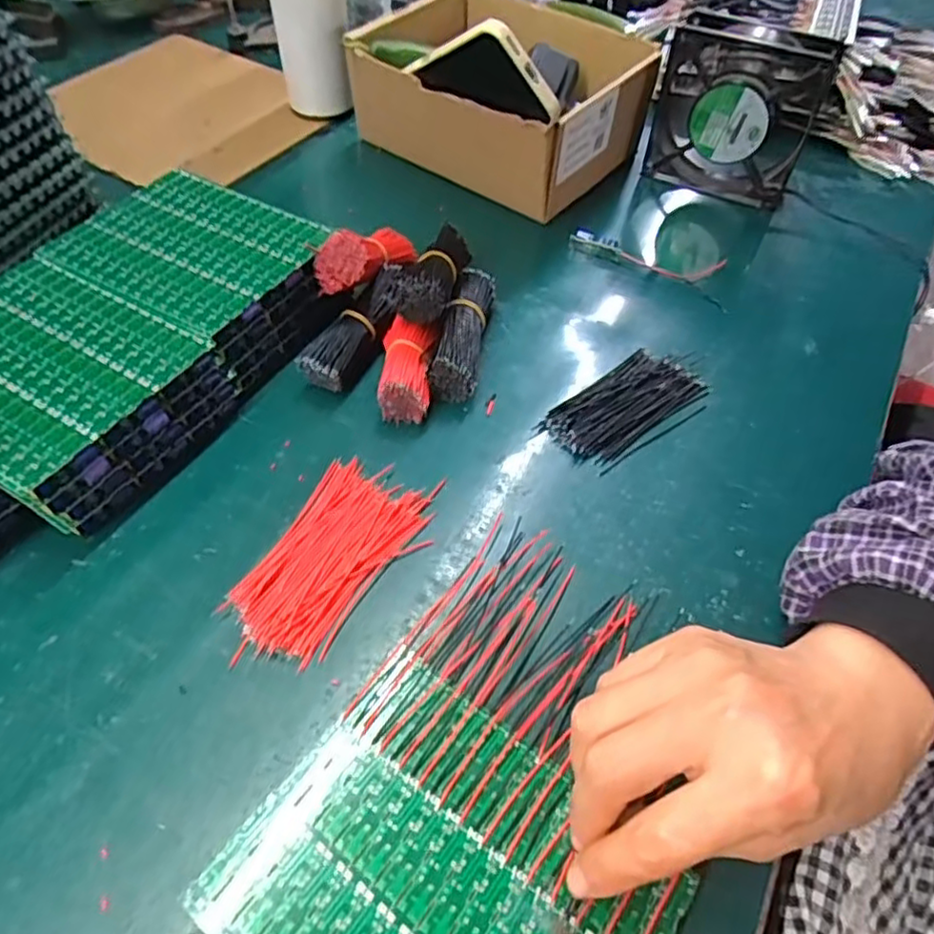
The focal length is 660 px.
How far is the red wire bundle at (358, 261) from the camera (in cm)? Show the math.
Opposite edges: (315, 279), (407, 238)
Actual size ≈ 6.9 cm
Size in the image = sqrt((407 - 315)^2 + (279 - 238)^2) = 101 px
Distance = focal length * actual size / size in the image = 660 * 6.9 / 101 = 45.1 cm
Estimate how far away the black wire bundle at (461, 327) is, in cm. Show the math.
Opposite edges: (476, 268), (447, 403)
Actual size ≈ 9.2 cm
Size in the image = sqrt((476 - 447)^2 + (403 - 268)^2) = 138 px
Distance = focal length * actual size / size in the image = 660 * 9.2 / 138 = 44.0 cm
